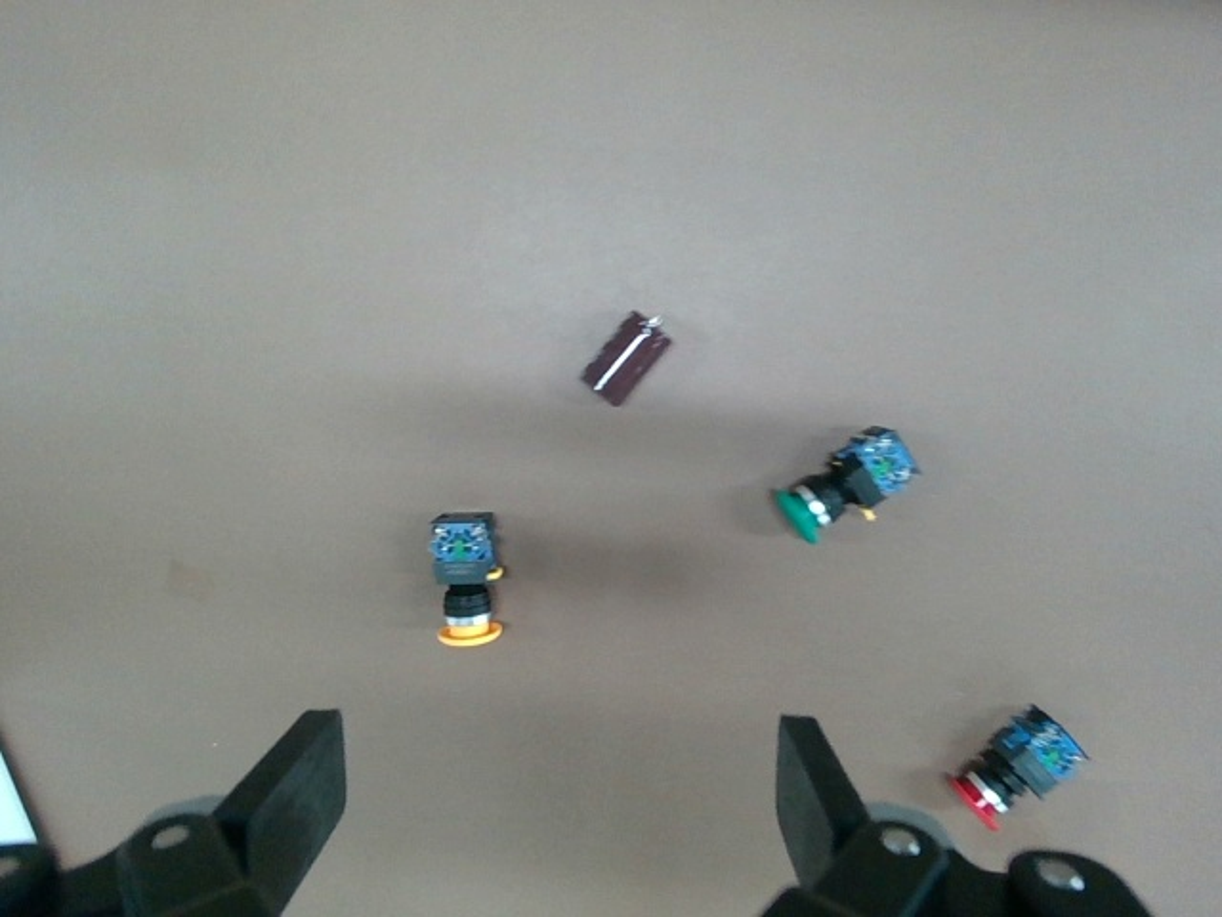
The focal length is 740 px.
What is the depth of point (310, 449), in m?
0.460
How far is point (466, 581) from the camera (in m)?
0.443
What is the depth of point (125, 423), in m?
0.459
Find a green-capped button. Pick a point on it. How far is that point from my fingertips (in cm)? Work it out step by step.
Where the fingertips would meet: pixel (567, 730), depth ≈ 16.4 cm
Green-capped button: pixel (841, 488), depth ≈ 43.5 cm
Ahead = object depth − fingertip depth = 43.5 − 16.4 = 27.1 cm
Right of the fingertips ≈ 14.4 cm
Down from the fingertips ≈ -4.4 cm
Total distance = √(ahead² + right² + down²) = √(27.1² + 14.4² + (-4.4)²) = 31.0 cm
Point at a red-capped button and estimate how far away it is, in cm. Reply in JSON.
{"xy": [1012, 761], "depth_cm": 46.3}
